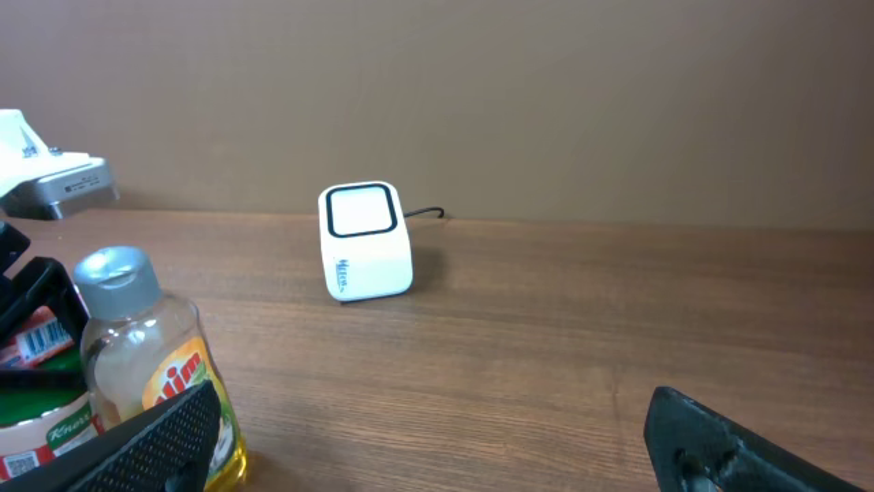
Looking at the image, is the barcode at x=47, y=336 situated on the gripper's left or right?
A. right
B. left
B
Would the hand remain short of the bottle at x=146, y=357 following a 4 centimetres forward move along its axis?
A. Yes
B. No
A
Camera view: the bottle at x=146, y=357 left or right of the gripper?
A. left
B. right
A
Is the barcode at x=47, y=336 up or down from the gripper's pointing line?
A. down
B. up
A
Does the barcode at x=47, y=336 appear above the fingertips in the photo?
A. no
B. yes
B
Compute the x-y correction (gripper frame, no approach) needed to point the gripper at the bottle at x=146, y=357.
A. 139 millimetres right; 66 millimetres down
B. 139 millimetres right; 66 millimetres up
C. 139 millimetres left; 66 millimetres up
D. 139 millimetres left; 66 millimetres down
D
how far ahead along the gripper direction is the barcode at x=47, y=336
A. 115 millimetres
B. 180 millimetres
A
